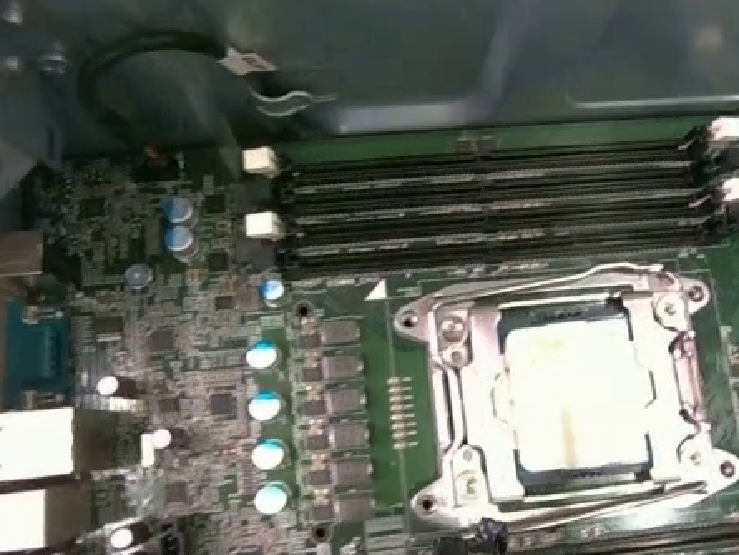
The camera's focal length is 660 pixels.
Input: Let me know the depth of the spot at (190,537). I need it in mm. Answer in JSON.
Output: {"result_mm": 193}
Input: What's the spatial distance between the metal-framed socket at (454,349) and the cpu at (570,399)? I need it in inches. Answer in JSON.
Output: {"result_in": 1.5}
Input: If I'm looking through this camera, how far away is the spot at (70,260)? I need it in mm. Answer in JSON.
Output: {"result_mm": 210}
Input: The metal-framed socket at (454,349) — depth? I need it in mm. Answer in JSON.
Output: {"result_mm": 202}
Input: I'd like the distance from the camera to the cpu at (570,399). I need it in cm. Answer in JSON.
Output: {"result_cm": 19.4}
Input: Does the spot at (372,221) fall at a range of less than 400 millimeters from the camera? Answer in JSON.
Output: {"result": true}
